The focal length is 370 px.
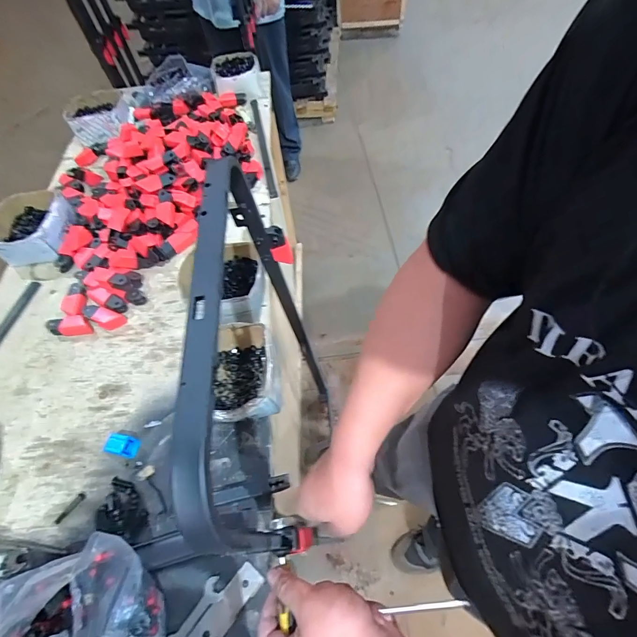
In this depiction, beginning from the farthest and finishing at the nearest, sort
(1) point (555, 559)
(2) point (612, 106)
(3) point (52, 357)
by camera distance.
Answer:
1. (3) point (52, 357)
2. (1) point (555, 559)
3. (2) point (612, 106)

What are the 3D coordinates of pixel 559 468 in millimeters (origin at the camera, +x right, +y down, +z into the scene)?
(152, 94, 231)

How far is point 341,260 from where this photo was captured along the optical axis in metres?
1.773

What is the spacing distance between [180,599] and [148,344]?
1.418ft

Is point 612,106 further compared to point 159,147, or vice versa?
point 159,147

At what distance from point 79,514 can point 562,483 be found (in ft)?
2.139

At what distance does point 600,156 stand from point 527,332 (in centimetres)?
10.7

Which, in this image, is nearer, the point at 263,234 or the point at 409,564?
the point at 263,234

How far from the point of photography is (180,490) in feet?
1.024

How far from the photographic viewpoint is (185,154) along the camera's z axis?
37.50 inches

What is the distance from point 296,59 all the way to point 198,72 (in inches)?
54.84

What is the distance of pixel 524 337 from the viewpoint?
0.806ft

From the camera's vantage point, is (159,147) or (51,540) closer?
(51,540)

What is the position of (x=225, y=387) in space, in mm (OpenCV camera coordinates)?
(-166, 122, 655)

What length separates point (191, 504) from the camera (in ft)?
1.007

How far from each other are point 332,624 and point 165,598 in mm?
299

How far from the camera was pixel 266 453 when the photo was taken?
0.595m

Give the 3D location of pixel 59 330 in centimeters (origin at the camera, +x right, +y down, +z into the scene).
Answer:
(-53.4, 2.5, 75.6)

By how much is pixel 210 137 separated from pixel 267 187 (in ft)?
0.838

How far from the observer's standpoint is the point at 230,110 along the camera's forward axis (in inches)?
48.11

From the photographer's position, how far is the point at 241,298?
0.668 meters

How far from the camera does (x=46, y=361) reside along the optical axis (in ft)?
2.421

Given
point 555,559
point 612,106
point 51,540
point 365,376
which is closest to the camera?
point 612,106
